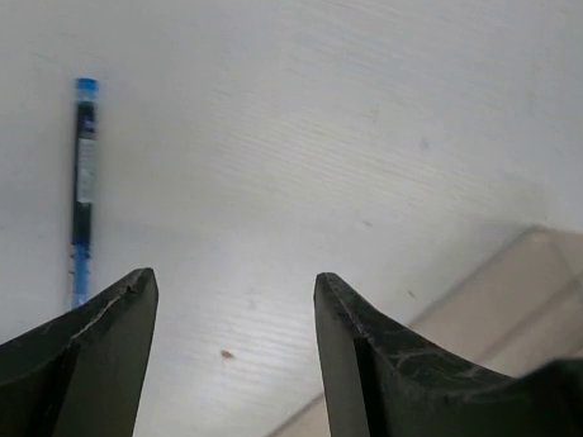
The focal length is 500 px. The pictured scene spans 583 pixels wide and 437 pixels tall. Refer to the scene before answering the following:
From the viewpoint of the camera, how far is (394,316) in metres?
0.279

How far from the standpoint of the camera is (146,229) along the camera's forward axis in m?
0.244

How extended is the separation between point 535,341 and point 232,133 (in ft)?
0.698

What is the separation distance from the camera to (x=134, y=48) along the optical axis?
0.769ft

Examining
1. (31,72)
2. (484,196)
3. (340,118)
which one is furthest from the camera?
(484,196)

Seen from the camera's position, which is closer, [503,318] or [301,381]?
[301,381]

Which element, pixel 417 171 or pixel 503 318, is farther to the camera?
pixel 503 318

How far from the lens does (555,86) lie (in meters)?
0.285

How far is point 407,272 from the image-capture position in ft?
0.912

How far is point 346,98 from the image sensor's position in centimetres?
26.0

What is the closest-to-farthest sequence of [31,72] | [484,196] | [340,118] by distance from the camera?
[31,72]
[340,118]
[484,196]

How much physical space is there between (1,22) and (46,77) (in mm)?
31

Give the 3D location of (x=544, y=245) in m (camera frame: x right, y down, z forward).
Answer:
(0.144, 0.015, 0.294)

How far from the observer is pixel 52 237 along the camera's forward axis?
9.24 inches

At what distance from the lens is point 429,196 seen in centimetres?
27.6

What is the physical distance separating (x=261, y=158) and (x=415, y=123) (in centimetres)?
8.4

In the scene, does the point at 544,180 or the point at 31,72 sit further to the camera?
the point at 544,180

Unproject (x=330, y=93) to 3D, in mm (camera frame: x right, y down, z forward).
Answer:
(19, -64, 258)

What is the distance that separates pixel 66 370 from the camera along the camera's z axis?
0.263 ft

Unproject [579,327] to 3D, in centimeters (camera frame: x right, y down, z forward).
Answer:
(17.0, 6.5, 30.5)

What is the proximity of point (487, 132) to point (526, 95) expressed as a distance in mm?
30

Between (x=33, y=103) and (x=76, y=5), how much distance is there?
0.165ft

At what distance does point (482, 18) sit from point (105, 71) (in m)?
0.196
